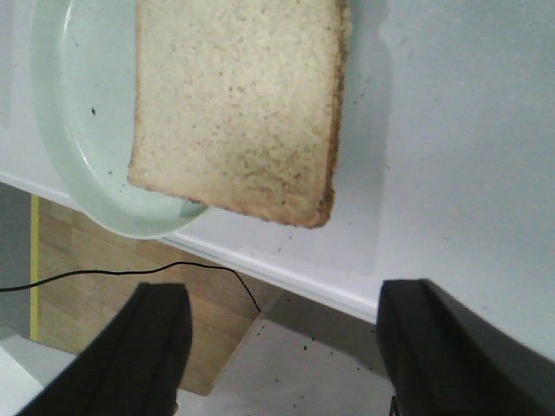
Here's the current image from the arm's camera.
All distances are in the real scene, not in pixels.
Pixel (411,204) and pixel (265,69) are 8 centimetres apart.
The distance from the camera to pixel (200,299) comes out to 141 centimetres.
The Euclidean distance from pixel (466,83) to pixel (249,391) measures 53 centimetres.
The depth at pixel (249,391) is 59 centimetres.
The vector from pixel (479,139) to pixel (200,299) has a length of 133 centimetres.
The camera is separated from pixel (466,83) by 17 centimetres.
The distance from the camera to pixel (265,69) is 18 centimetres.
